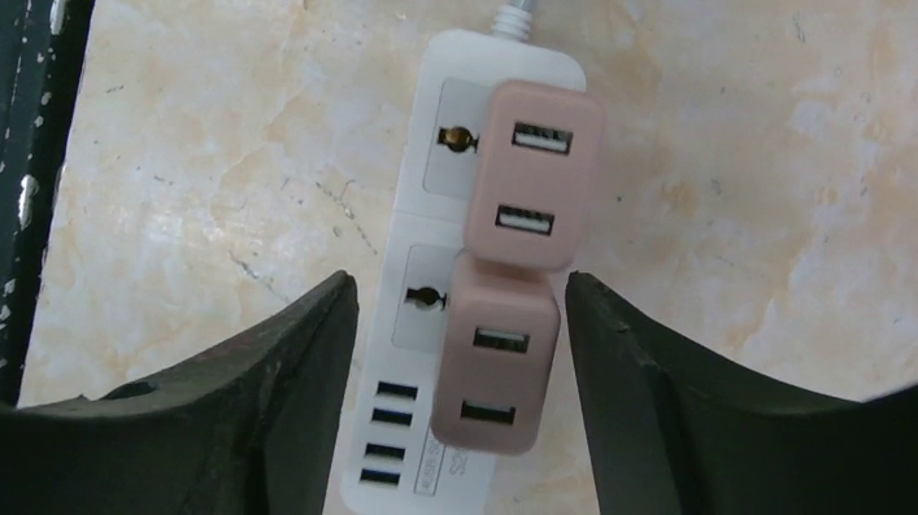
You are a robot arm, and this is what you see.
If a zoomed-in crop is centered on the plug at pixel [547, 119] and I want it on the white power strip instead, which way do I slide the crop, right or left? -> left
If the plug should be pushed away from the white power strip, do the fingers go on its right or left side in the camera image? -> left
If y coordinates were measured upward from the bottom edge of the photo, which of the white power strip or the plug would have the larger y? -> the plug
